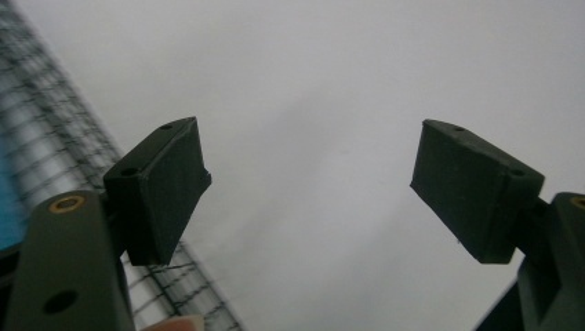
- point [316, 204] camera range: 7.3 inches.
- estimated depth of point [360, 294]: 6.8 inches.
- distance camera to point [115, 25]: 7.9 inches.
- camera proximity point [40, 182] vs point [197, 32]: Point [40, 182].
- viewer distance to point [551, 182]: 7.9 inches.
